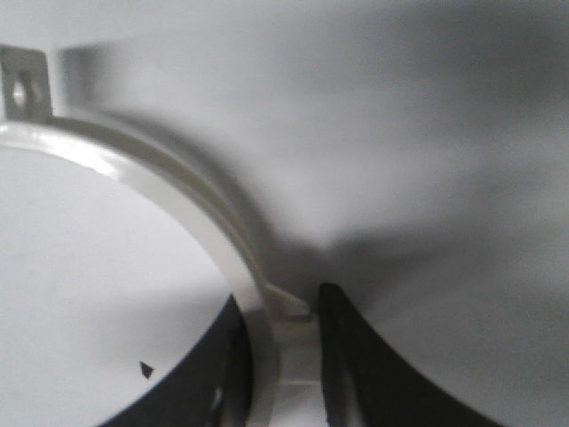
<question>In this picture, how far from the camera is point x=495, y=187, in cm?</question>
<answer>12.5 centimeters</answer>
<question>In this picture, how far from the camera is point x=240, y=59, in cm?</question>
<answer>12.1 centimeters</answer>
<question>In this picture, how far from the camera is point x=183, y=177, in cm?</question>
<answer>11.6 centimeters</answer>
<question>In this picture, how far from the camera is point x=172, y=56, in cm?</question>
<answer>12.1 centimeters</answer>
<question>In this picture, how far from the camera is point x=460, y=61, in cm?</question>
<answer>11.9 centimeters</answer>
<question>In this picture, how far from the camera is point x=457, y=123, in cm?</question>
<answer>12.2 centimeters</answer>
